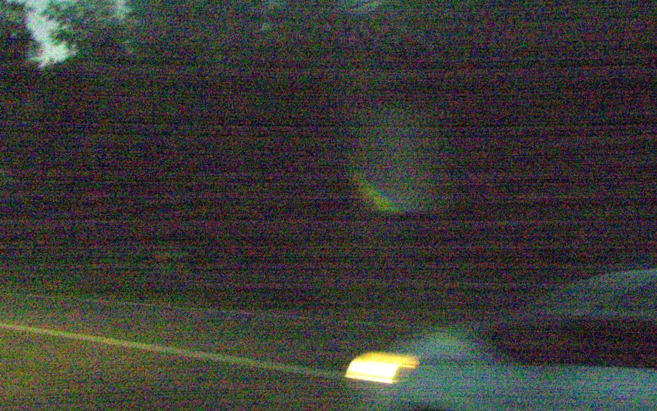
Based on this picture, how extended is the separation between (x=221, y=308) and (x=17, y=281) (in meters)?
12.2

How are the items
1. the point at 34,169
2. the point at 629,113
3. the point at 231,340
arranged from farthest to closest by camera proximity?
the point at 34,169
the point at 629,113
the point at 231,340

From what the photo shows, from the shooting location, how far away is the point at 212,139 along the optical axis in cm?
2263

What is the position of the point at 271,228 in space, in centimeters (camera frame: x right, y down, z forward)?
(-193, 79, 1947)

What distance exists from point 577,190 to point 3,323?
12695 millimetres

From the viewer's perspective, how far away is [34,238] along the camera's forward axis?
30.0 m

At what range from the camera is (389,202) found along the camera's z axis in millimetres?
12434

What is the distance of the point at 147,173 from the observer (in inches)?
941

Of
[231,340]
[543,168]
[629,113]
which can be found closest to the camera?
[231,340]

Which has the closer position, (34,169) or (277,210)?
(277,210)

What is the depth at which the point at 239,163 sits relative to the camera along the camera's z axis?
21266 mm

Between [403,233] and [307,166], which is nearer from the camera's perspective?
[403,233]

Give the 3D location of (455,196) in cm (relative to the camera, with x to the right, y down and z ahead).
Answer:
(357, -25, 1507)

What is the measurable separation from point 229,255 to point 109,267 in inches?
159

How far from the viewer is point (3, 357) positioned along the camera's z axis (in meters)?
7.93

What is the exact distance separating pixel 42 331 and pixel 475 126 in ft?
36.5

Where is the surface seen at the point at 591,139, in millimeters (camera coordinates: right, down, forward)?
(6507, -1602, 12985)

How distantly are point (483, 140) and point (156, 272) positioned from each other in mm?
9915

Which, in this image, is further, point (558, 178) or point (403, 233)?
point (403, 233)

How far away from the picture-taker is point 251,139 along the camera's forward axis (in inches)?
826

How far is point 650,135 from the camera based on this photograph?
1217 cm

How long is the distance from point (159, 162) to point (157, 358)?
58.0ft

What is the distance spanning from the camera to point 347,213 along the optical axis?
17443 mm
